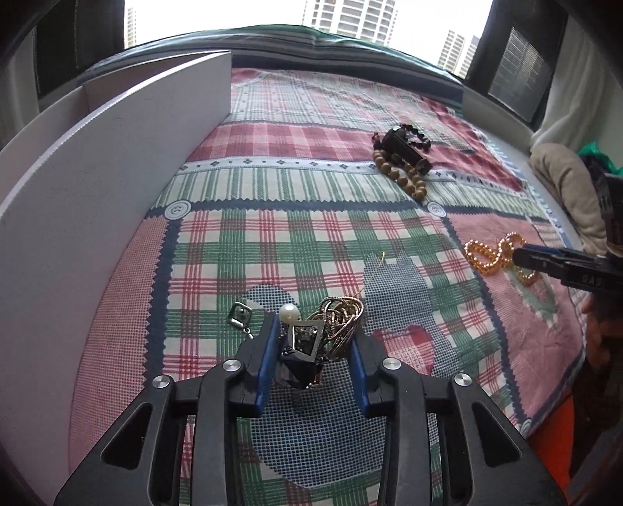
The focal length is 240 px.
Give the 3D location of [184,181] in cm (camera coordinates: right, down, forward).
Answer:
(-11.3, -6.9, 18.9)

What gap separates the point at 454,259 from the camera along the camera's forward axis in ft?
0.59

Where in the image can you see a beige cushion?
(564, 187)

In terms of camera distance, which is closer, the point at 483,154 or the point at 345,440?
the point at 345,440

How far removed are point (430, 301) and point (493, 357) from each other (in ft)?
0.24

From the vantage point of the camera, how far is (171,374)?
0.336ft

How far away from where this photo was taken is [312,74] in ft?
1.46

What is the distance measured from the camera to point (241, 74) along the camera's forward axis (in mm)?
402

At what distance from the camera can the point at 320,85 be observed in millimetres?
423

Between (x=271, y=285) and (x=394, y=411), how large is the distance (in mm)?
106

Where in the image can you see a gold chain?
(342, 315)

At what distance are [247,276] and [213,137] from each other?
19.3 centimetres

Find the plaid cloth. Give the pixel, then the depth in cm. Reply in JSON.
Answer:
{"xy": [296, 233], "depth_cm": 17.3}

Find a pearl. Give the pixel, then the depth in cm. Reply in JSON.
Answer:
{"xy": [289, 313], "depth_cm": 12.6}

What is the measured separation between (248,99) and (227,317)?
0.37 metres

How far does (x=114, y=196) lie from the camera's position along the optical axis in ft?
0.39

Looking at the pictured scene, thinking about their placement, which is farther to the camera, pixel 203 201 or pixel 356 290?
pixel 203 201

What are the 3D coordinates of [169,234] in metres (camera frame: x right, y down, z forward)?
(-0.102, -0.017, 0.154)

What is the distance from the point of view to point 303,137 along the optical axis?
0.858 feet

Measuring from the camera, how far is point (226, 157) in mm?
216

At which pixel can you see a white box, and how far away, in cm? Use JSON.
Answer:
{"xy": [117, 163], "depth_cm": 11.0}

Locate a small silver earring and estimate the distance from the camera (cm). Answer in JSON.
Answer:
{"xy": [240, 315], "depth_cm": 13.1}
